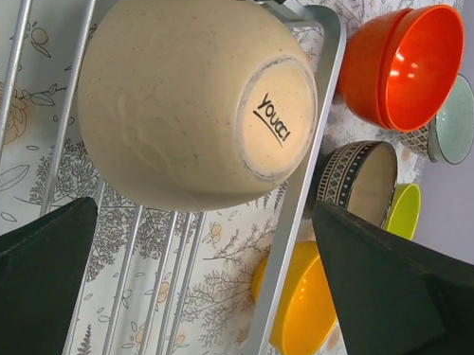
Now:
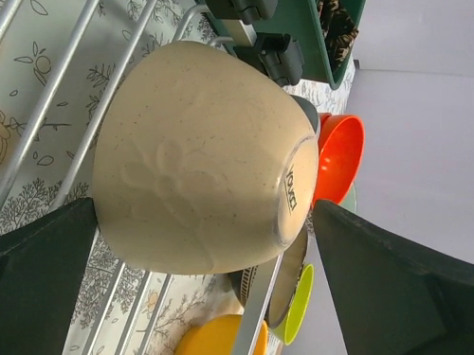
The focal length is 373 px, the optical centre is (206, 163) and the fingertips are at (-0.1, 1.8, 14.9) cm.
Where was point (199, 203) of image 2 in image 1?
[162, 147]
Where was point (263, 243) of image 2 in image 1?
[236, 180]
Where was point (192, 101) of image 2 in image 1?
[144, 48]
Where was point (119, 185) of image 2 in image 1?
[99, 139]
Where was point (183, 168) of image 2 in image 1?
[141, 117]
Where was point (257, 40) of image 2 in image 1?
out of view
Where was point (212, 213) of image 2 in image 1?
[176, 156]
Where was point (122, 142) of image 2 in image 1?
[93, 99]
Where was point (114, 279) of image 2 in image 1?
[171, 215]
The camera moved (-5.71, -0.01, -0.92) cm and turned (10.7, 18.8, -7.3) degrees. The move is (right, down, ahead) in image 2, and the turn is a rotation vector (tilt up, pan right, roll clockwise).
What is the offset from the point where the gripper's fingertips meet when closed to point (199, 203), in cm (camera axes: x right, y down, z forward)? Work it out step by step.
Match in image 1: (162, 147)
Lens distortion: small
Without the rotation = (162, 147) rotated by (-10.7, -18.8, 7.3) degrees = (25, 205)
Shift in x = 25 - 199 = -174 px
Pixels from centre = 25 - 206 = -181 px
Depth = (focal length * move right - pixels from centre * move ahead) / shift = (373 * (-5.71) - (-181) * (-0.92)) / (-174) = (-2129.83 - 166.52) / (-174) = -2296.35 / (-174) = 13.2 cm
Right of the camera = (x - centre x) * depth / focal length = (199 - 206) * 13.2 / 373 = -0.2 cm
Down from the camera = (y - centre y) * depth / focal length = (203 - 163) * 13.2 / 373 = 1.4 cm
Offset = (right, down, depth) - fingertips = (-0.2, 1.4, 13.2) - (-0.1, 1.8, 14.9) = (-0.1, -0.4, -1.7) cm
If I closed now, would that point be between the fingertips? maybe
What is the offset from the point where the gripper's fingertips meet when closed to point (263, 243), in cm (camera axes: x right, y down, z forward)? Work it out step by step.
Match in image 1: (236, 180)
Lens distortion: small
Without the rotation = (236, 180) rotated by (-10.7, -18.8, 7.3) degrees = (103, 249)
Shift in x = 103 - 263 = -160 px
Pixels from centre = 103 - 206 = -103 px
Depth = (focal length * move right - pixels from centre * move ahead) / shift = (373 * (-5.71) - (-103) * (-0.92)) / (-160) = (-2129.83 - 94.76) / (-160) = -2224.59 / (-160) = 13.9 cm
Right of the camera = (x - centre x) * depth / focal length = (263 - 206) * 13.9 / 373 = 2.1 cm
Down from the camera = (y - centre y) * depth / focal length = (243 - 163) * 13.9 / 373 = 3.0 cm
Offset = (right, down, depth) - fingertips = (2.1, 3.0, 13.9) - (-0.1, 1.8, 14.9) = (2.2, 1.2, -1.0) cm
If I closed now, would that point be between the fingertips? maybe
